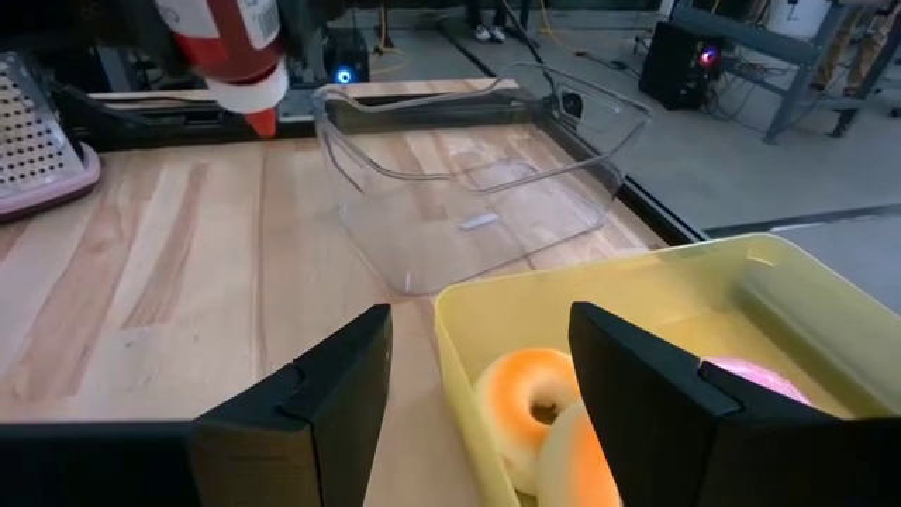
(1) If a grayscale depth render shows close things white and distant things black, which would be whiter, the orange doughnut @ (527, 382) or the larger red-labelled bottle @ (223, 28)?
[a] the larger red-labelled bottle
[b] the orange doughnut
Solution: a
(2) Wedging a spacer between the orange doughnut @ (527, 382) and the larger red-labelled bottle @ (223, 28), should it be placed just left or right of the larger red-labelled bottle @ (223, 28) in the image?
[a] left
[b] right
Solution: b
(3) With one ping from a sonar on the camera, would it pick up the echo off the orange doughnut @ (527, 382) before the one off the larger red-labelled bottle @ (223, 28)?
[a] no
[b] yes
Solution: a
(4) If the robot kept only the right half of the image, would the larger red-labelled bottle @ (223, 28) still be visible?
[a] no
[b] yes
Solution: a
